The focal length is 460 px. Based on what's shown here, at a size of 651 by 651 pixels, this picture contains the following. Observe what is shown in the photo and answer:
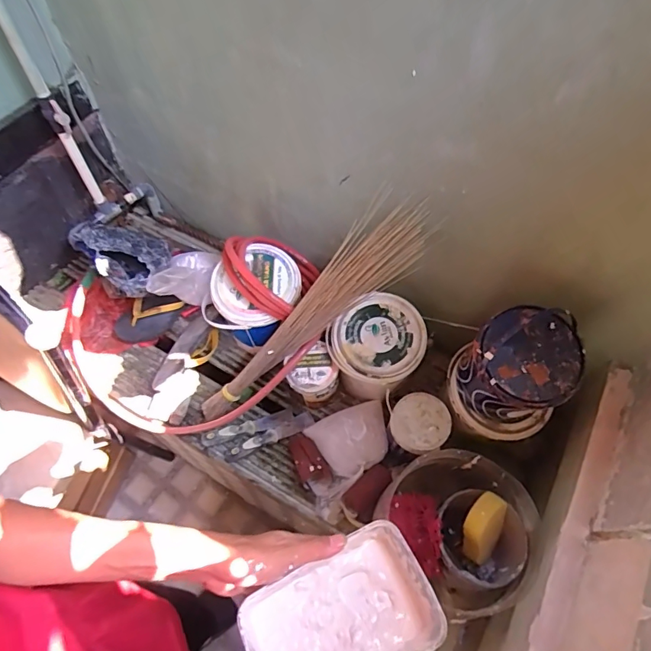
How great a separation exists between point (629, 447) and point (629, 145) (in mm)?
441

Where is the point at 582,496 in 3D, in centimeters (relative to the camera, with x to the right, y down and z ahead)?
(40.2, 26.7, 72.4)

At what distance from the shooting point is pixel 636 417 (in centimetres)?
73.1

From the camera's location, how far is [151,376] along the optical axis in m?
1.07

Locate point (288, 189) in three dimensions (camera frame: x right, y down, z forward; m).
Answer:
(-0.083, -0.305, 1.036)

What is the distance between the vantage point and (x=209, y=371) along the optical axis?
1.09m

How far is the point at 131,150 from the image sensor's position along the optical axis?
3.697 feet

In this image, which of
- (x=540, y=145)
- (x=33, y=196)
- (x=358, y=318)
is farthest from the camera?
(x=33, y=196)

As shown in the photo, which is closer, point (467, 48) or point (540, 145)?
point (467, 48)

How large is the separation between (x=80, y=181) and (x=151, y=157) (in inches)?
6.69

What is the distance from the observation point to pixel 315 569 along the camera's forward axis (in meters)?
0.46

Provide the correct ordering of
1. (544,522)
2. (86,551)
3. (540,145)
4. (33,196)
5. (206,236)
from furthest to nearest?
(206,236) > (33,196) > (544,522) > (540,145) > (86,551)

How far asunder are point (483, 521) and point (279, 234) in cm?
76.4

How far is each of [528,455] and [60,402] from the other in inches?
39.58

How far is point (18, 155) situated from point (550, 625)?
123.0 centimetres

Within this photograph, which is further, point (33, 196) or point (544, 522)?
point (33, 196)

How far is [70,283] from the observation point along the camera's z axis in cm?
118.4

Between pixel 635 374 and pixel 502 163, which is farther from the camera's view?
pixel 635 374

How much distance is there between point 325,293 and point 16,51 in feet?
2.24

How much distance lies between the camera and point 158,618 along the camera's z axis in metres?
0.49

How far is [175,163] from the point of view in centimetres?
110.8

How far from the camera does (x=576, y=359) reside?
68.3cm

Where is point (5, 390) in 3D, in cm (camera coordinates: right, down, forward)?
(-72.5, 14.8, 104.8)
